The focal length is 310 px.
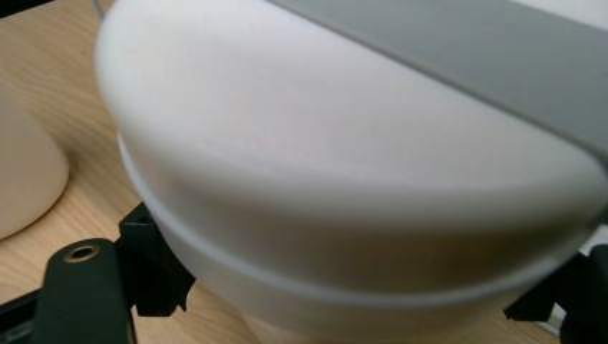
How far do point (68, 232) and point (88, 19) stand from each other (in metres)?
0.320

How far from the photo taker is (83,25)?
36.9 cm

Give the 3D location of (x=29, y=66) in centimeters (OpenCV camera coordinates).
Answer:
(-27.5, -10.6, 31.1)

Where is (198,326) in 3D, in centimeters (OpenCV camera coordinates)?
(-5.1, 7.6, 15.2)

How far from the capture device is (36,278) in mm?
169

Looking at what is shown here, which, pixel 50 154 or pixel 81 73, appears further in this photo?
pixel 81 73

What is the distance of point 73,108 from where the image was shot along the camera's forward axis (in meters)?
0.266

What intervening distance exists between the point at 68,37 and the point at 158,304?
39.8 cm

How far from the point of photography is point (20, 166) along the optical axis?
0.177 metres

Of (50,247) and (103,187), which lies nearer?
(50,247)

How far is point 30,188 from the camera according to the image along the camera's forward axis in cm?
18.4

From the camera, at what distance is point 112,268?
2.47 inches

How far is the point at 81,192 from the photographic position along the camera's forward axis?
20.6cm

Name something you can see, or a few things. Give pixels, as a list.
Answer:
- round white bowl [344,172]

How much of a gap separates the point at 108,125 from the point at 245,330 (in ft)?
0.655

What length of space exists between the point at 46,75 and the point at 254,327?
0.320 m

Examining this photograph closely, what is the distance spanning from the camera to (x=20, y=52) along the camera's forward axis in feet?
1.081

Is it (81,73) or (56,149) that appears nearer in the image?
(56,149)
